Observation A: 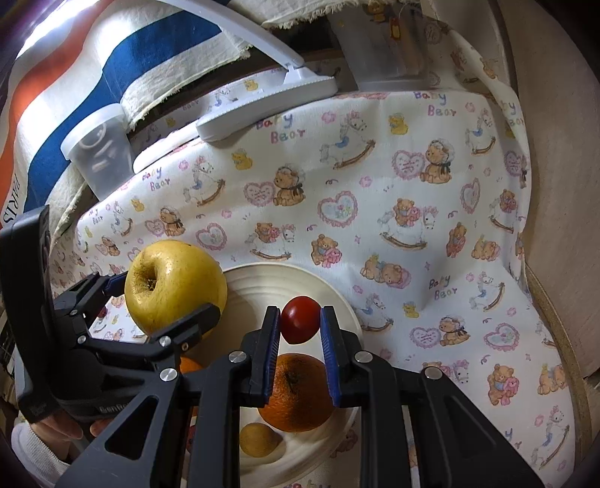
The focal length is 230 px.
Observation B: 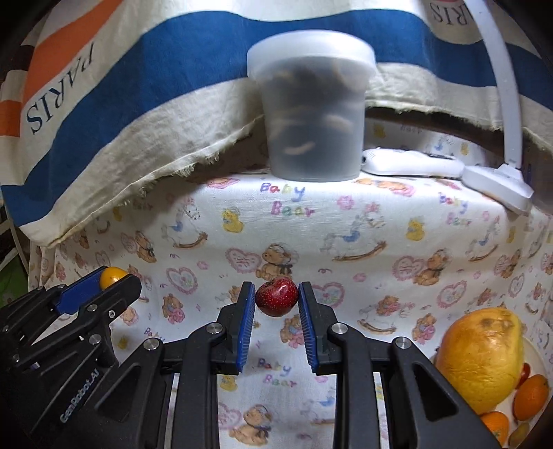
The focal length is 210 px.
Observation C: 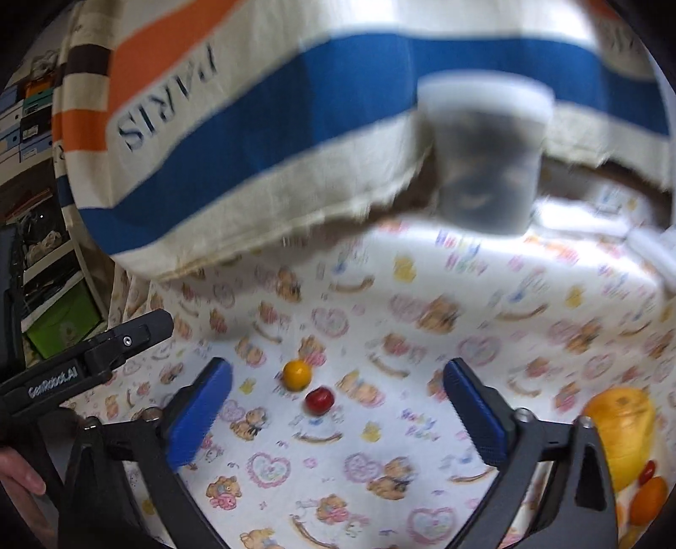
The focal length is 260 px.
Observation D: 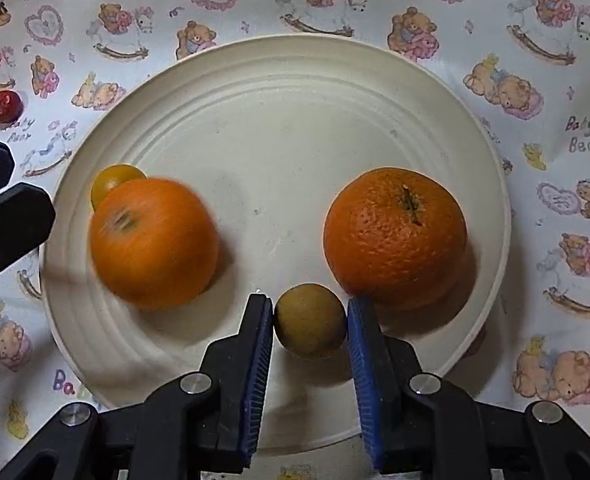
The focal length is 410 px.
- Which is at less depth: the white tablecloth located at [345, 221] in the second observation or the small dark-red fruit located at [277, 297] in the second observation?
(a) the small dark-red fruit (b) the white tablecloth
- (a)
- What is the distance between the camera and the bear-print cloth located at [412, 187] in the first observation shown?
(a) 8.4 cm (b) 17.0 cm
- (b)
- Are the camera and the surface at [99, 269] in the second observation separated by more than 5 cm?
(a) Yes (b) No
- (a)
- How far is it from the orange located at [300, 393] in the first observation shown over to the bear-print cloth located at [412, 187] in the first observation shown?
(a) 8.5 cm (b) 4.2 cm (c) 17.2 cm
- (c)
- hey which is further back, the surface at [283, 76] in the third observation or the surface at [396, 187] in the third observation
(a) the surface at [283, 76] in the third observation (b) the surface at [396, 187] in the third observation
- (b)
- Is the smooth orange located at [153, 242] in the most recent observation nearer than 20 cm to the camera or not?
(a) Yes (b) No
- (a)
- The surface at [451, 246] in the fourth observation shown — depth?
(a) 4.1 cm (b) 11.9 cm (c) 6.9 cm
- (b)
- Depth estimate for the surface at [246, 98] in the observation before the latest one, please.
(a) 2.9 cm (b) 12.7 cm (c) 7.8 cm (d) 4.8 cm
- (b)
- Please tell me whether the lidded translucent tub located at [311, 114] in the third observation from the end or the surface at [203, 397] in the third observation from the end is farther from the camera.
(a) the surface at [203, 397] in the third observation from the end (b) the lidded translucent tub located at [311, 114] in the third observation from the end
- (b)
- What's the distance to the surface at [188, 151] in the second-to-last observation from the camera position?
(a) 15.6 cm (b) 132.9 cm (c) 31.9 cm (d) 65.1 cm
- (a)
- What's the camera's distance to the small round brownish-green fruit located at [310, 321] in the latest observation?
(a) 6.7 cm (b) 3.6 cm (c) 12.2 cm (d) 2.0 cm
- (c)
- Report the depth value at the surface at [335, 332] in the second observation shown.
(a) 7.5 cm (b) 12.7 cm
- (a)
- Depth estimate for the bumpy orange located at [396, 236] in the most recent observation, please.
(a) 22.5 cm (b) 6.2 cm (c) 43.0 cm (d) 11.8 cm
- (d)
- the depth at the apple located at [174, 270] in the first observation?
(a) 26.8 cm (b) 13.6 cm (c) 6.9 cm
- (b)
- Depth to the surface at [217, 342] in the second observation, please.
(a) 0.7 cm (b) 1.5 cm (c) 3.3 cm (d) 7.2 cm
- (d)
